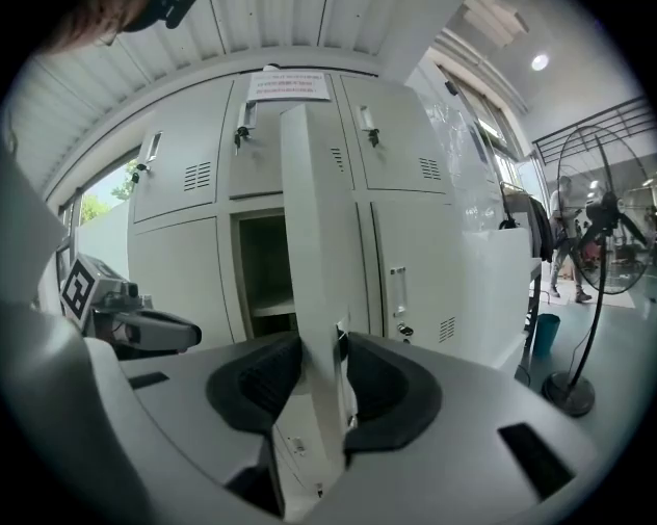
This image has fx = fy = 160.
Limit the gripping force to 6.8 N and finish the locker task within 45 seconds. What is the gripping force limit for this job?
6.8 N
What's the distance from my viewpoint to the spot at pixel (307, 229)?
0.096 m
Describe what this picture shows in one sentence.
A gripper with dark fingertips is in front of light grey metal lockers, one of which is open, with a black standing fan and a person in the background on the right.
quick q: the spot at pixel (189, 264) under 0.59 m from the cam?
yep
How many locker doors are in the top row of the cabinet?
There are three locker doors in the top row.
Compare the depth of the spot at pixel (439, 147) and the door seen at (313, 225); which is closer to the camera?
the door seen at (313, 225)
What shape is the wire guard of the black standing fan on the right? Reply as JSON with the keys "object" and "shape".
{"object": "fan guard", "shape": "round"}
